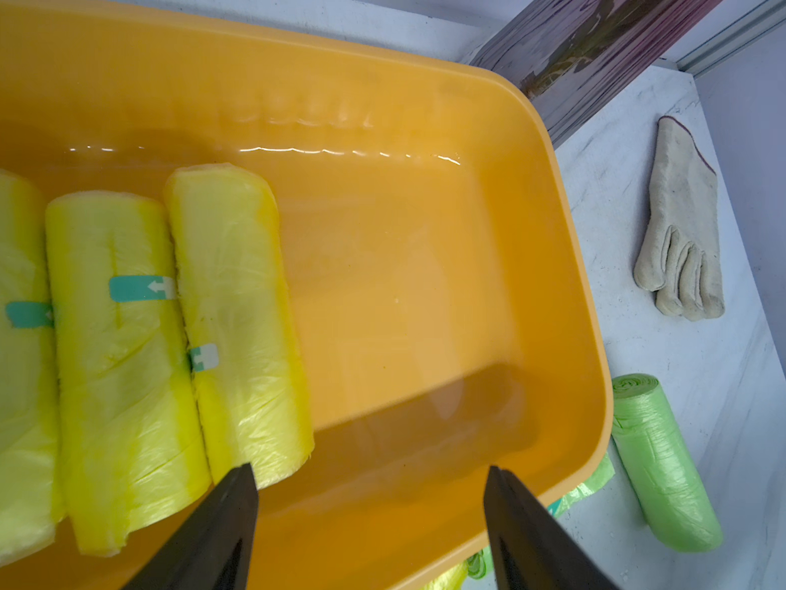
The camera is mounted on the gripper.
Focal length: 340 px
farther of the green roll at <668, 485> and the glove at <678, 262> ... glove
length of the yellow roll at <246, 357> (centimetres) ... 13.8
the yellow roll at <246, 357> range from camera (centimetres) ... 15.1
